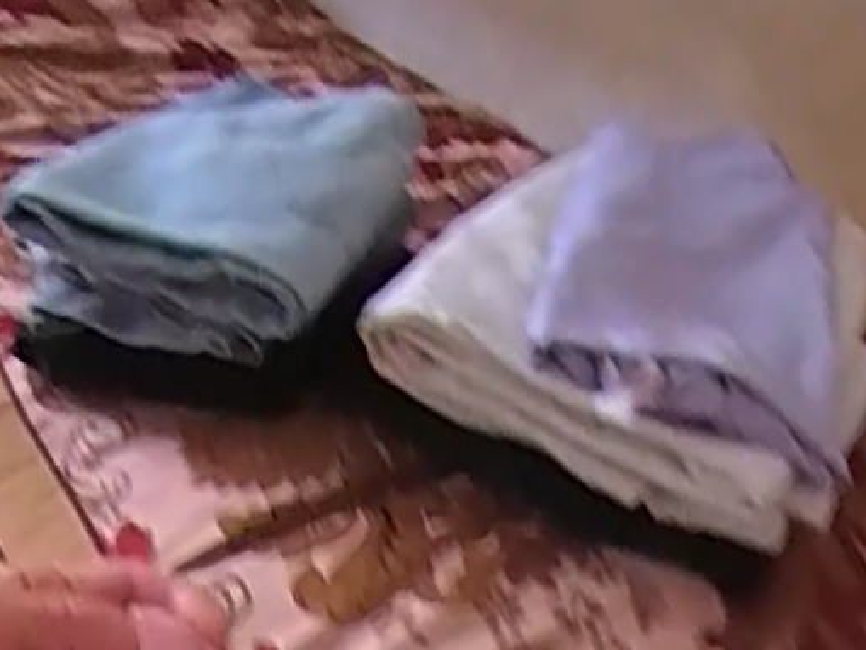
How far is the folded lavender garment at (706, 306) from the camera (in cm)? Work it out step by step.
Endpoints: (600, 130), (845, 480)
Real size: about 23.5 cm
Size in the image = sqrt((845 - 600)^2 + (480 - 130)^2) = 427 px
Focal length: about 1190 px
Distance = focal length * real size / size in the image = 1190 * 23.5 / 427 = 65.5 cm
